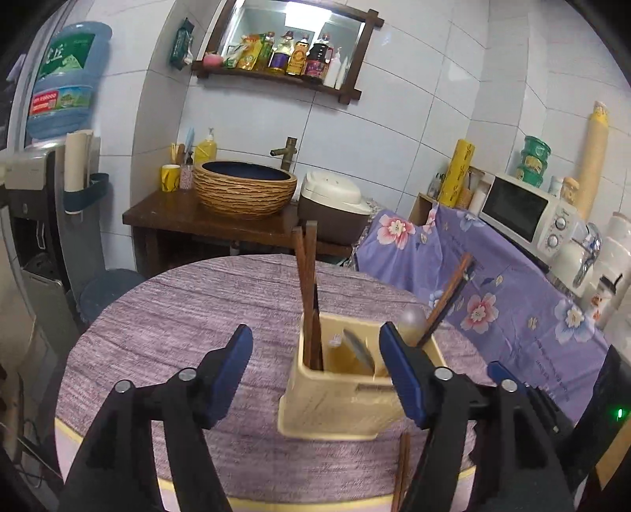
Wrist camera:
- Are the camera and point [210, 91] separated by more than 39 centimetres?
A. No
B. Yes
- B
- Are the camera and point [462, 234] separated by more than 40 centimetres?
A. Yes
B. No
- A
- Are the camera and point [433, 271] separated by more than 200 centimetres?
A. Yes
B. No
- B
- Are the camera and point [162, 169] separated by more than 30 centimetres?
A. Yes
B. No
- A
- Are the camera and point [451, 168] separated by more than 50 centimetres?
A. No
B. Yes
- B
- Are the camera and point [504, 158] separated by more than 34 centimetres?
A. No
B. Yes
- B
